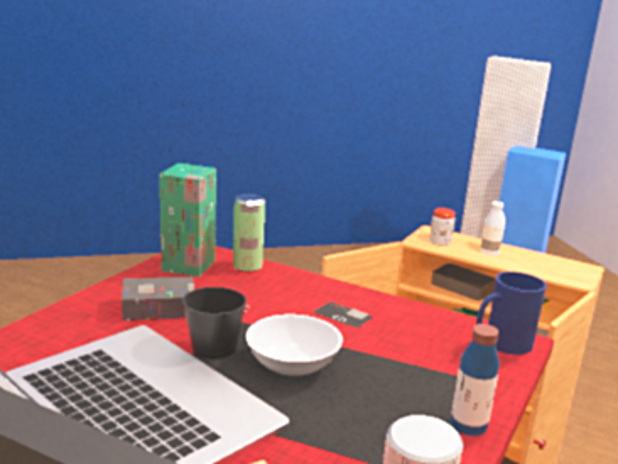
### Please report the distance between the lens and the box at (188, 220).
1.238 metres.

### i need the depth for the can at (249, 232)
1.273 metres.

### Verify: the card at (343, 314) has smaller depth from the camera than point (412, 429). Yes or no?
No.

### Say the depth of point (301, 454).
0.827 metres.

### Could you check if point (460, 377) is closer to the camera than 0.4 metres? Yes or no?
No.

### Work out how far point (173, 289) is from the camera's viewpoint.
1.135 metres.

### What's the camera depth reading for point (65, 353)?
0.983 metres.

### Taking depth into account, what's the distance between the can at (249, 232) and the box at (188, 220)?
0.108 metres.

